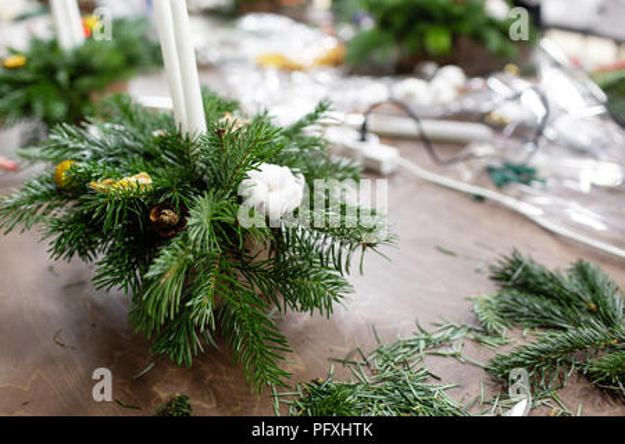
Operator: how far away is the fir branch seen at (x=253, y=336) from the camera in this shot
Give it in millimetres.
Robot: I'd estimate 495 mm.
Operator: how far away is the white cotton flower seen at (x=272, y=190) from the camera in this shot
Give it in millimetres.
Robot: I'd estimate 513 mm.
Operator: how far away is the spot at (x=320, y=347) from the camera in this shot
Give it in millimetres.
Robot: I'd estimate 568 mm.
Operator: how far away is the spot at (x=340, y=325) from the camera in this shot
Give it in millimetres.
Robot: I'd estimate 591 mm.
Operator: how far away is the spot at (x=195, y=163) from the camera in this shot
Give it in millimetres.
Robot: I'd estimate 539 mm.
